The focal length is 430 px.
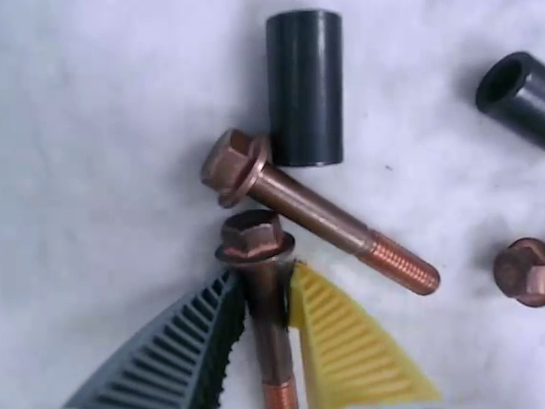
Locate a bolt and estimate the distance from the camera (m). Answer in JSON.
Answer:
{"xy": [254, 239], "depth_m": 0.108}

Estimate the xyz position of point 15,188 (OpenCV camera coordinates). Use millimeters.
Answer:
(-64, -4, 109)

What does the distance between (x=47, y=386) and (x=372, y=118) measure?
11.7cm

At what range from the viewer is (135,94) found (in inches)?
4.31

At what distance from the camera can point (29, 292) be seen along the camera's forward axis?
11.4 centimetres

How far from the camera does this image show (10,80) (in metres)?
0.104

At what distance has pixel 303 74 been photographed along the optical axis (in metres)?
0.101

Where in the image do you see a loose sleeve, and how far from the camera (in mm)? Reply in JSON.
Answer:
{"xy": [303, 87], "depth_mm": 101}

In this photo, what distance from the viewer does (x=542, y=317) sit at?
143mm

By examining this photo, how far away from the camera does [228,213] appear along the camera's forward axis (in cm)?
11.9

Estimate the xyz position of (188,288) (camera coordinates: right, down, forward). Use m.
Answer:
(-0.024, 0.024, 0.121)

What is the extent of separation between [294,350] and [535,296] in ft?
0.236

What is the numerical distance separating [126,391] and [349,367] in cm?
4.6

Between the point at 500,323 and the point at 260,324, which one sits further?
the point at 500,323

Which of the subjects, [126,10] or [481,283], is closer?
[126,10]

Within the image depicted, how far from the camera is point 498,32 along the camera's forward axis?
0.400 ft

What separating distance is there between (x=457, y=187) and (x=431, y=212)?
0.011 meters

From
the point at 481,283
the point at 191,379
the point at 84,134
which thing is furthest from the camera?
the point at 481,283

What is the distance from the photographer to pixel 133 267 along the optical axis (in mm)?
117
